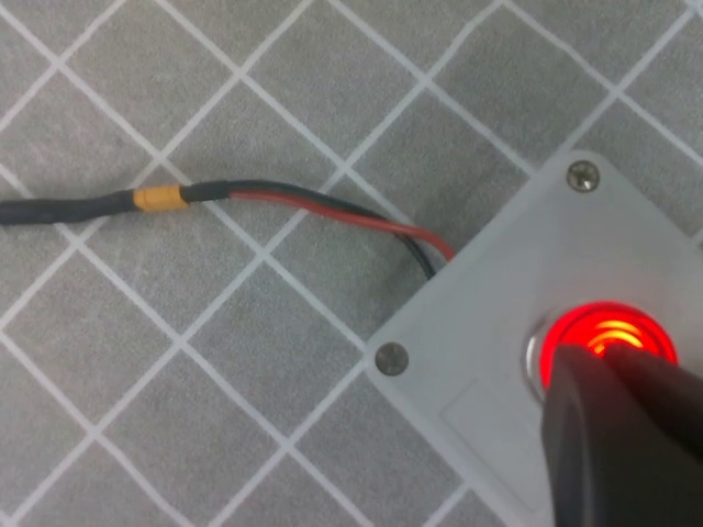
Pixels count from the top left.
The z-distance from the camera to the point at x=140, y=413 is 8.1 inches.
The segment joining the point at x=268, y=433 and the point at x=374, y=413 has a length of 1.3 inches.
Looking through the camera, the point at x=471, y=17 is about 8.3 inches away.
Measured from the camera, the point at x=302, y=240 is 8.2 inches away.
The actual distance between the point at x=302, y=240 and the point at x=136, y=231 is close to 2.1 inches.
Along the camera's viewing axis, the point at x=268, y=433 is 8.0 inches out.
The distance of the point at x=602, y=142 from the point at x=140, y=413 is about 6.5 inches.
